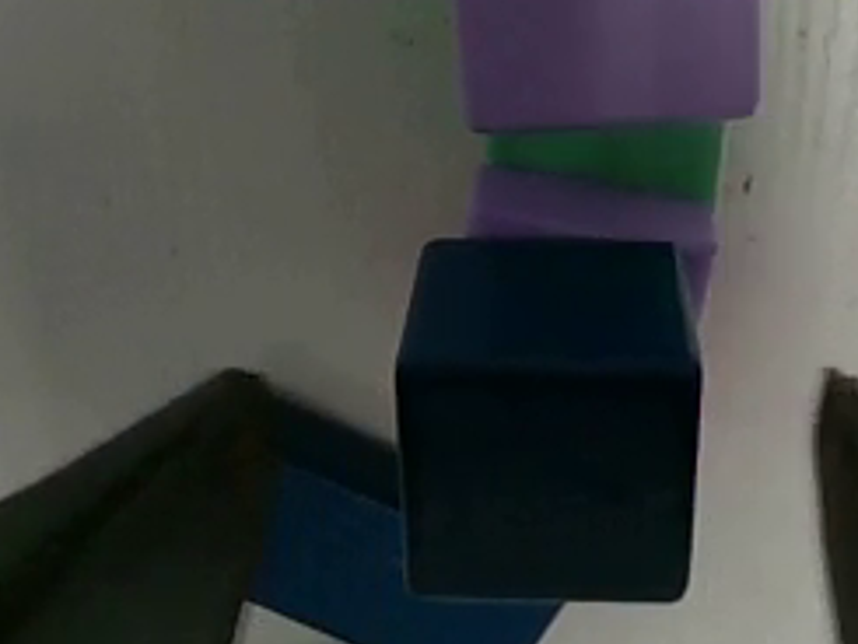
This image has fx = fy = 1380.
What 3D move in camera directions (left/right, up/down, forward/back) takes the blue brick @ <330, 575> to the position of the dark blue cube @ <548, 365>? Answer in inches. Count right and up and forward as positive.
[1.5, 1.6, -3.2]
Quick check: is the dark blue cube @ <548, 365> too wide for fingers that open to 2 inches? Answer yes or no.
No.
